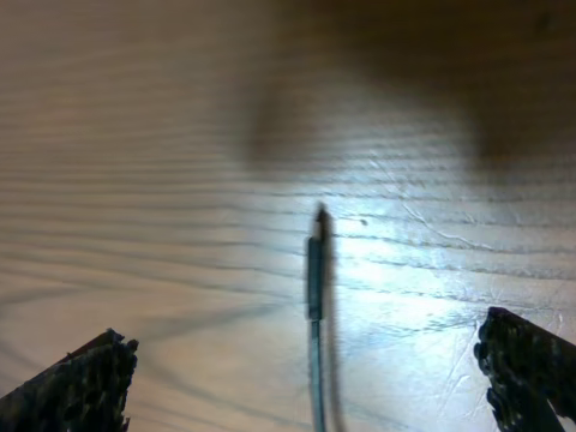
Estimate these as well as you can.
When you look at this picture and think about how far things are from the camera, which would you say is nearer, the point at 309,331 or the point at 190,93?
the point at 190,93
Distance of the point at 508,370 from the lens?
87 mm
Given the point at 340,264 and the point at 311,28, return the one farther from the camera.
the point at 340,264
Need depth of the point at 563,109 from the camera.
104 mm
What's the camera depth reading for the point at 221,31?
122 mm
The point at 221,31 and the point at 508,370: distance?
122 mm
